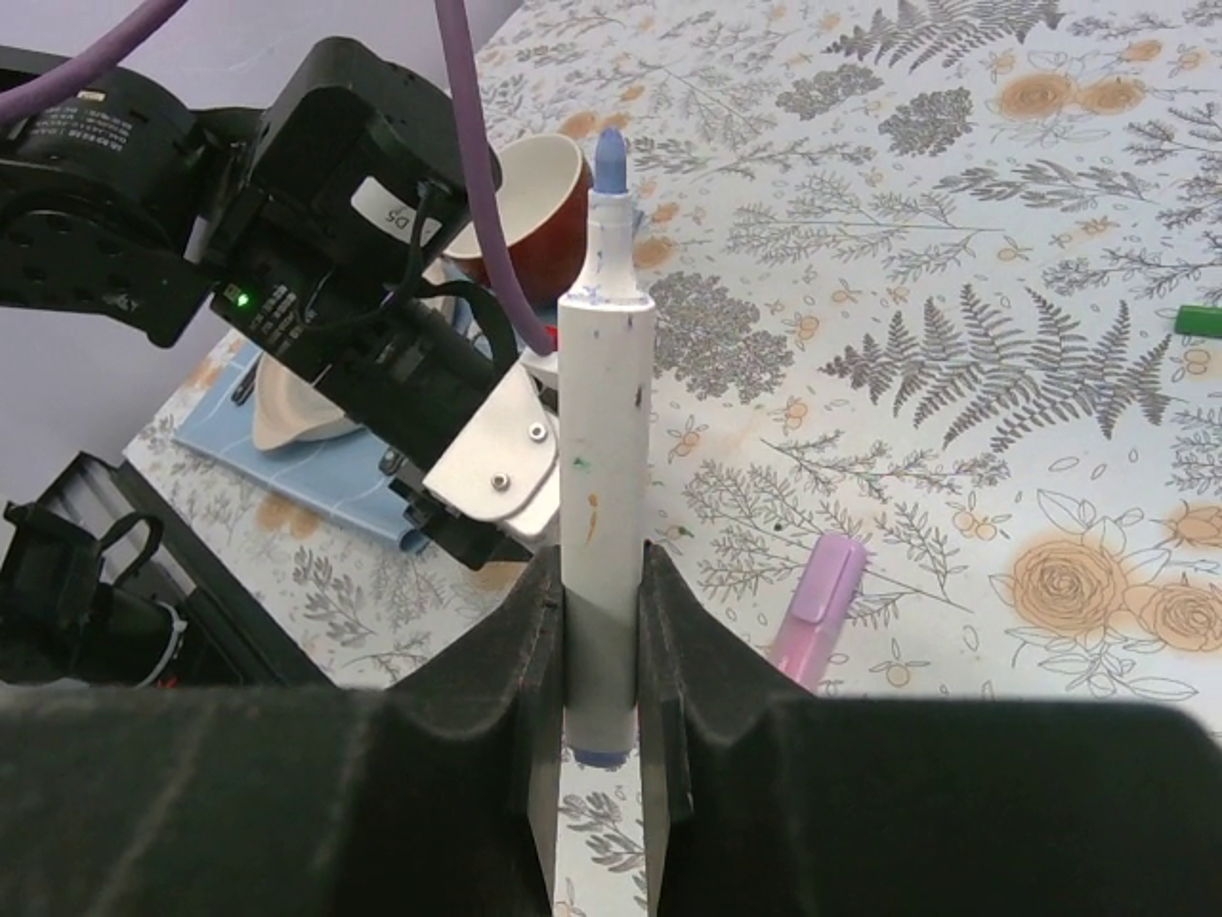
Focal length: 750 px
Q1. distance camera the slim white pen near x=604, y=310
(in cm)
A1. 9.5 centimetres

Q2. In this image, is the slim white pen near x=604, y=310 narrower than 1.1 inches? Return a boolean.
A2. true

